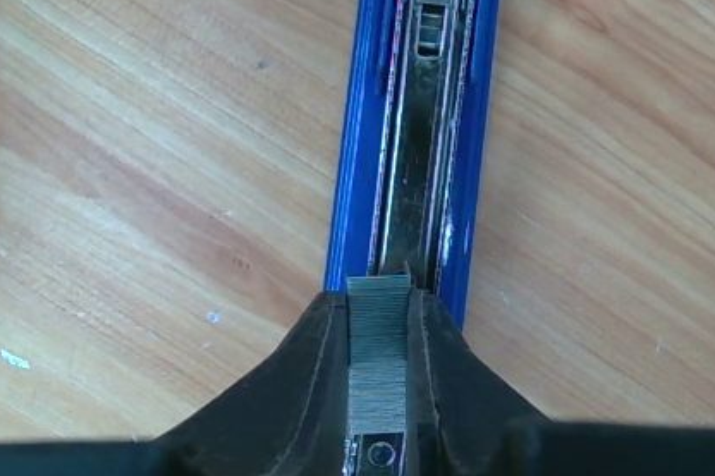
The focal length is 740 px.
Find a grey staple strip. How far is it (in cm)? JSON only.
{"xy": [377, 292], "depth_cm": 14.6}
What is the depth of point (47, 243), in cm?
18.7
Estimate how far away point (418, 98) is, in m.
0.154
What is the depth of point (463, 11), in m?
0.152
